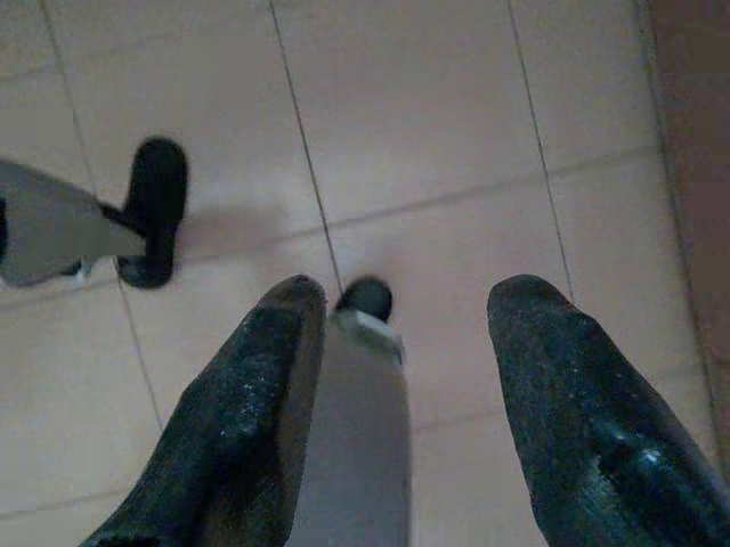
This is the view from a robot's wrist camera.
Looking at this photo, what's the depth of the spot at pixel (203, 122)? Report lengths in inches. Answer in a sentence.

In camera coordinates, the spot at pixel (203, 122) has a depth of 24.1 inches.

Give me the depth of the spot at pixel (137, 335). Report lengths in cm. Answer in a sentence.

Seen from the camera, the spot at pixel (137, 335) lies at a depth of 63.3 centimetres.

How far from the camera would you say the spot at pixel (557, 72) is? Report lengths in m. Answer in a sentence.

The spot at pixel (557, 72) sits 0.586 metres from the camera.

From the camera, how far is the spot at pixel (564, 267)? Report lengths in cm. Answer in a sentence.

The camera sees the spot at pixel (564, 267) at a depth of 60.5 centimetres.

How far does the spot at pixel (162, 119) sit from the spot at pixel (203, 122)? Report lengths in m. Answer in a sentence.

The distance separating the spot at pixel (203, 122) and the spot at pixel (162, 119) is roughly 0.057 metres.

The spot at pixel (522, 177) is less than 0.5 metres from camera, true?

no

